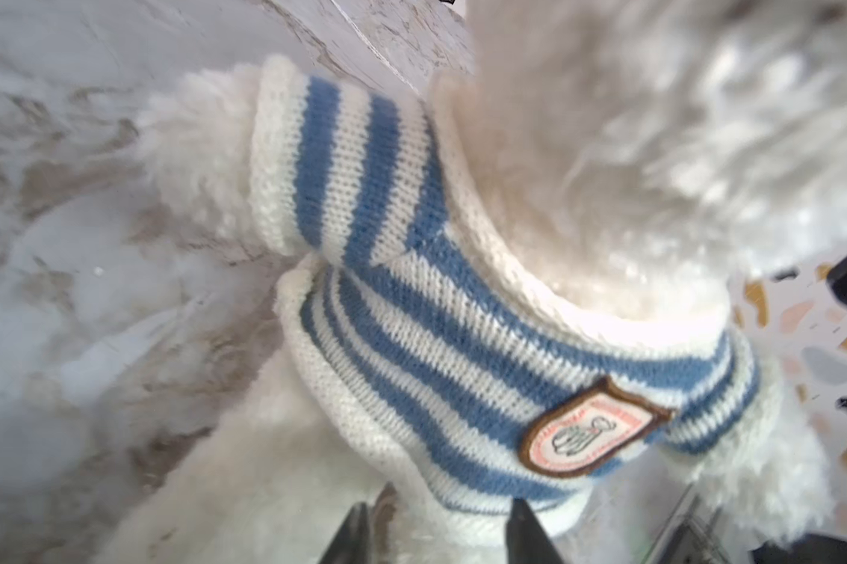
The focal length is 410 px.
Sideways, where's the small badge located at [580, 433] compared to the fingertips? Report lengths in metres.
Just about 0.037 metres to the right.

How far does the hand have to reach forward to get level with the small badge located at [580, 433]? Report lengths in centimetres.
About 1.6 centimetres.

